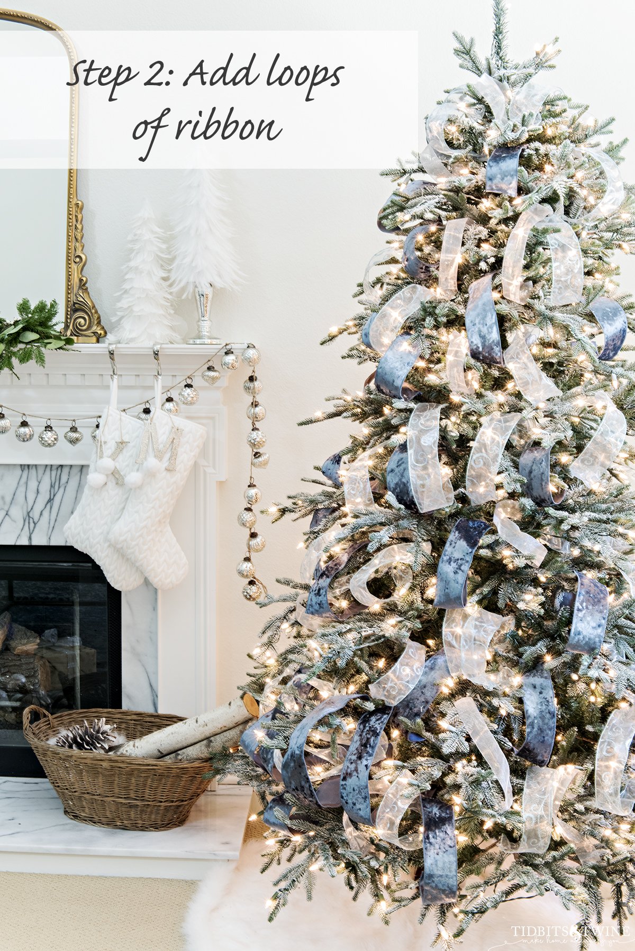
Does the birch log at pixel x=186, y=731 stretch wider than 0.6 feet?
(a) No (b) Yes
a
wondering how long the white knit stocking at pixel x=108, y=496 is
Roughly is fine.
2 feet
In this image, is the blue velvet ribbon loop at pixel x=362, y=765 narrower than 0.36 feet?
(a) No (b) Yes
b
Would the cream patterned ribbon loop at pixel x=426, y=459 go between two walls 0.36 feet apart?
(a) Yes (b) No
a
